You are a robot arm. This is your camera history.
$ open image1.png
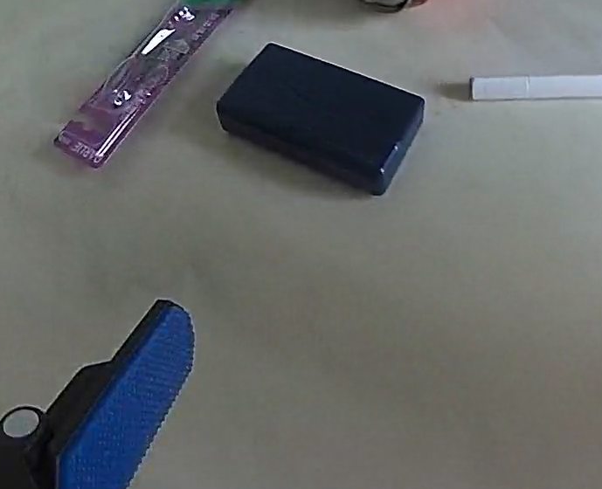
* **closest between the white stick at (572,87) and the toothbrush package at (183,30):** the white stick
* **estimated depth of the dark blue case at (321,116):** 0.235 metres
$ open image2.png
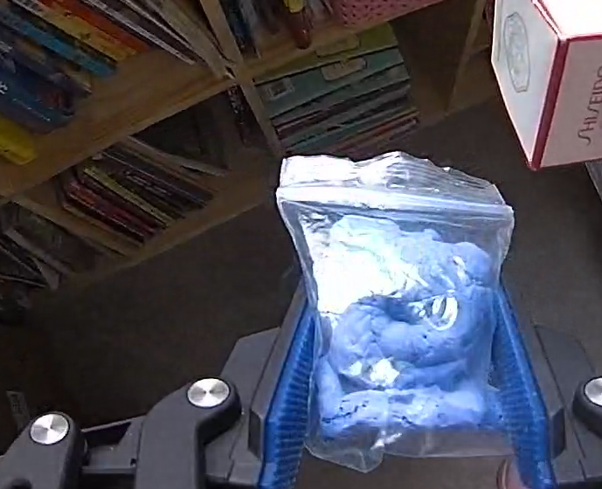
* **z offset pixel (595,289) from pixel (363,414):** 0.692 metres
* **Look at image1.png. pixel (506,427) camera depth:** 0.190 metres
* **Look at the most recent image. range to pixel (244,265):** 0.875 metres
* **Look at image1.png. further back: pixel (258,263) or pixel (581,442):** pixel (258,263)
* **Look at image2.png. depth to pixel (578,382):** 0.076 metres
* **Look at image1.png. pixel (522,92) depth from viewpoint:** 0.244 metres
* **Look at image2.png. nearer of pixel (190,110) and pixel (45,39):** pixel (45,39)
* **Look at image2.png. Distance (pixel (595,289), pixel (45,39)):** 0.845 metres
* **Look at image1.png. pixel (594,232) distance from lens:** 0.215 metres
